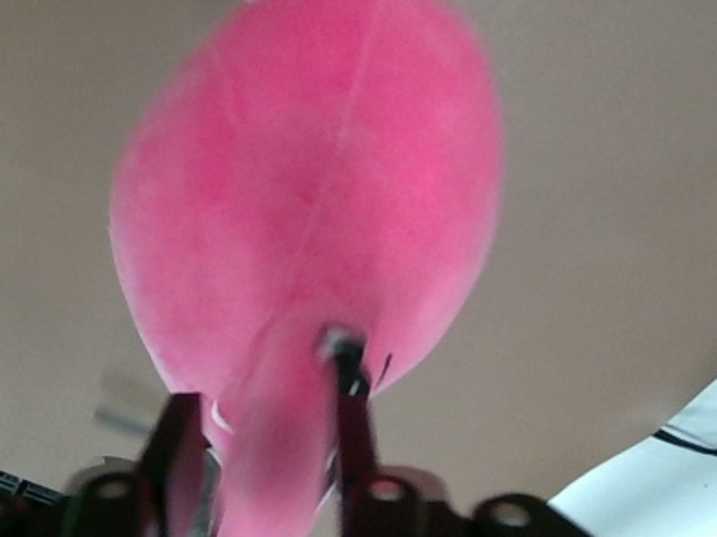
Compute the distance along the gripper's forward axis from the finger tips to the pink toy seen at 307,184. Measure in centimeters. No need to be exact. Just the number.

2

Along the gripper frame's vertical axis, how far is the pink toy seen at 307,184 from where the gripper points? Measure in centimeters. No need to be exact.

6 up

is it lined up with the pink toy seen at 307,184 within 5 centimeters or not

no

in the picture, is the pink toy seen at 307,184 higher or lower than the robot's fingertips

higher

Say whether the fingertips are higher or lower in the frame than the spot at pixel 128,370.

lower

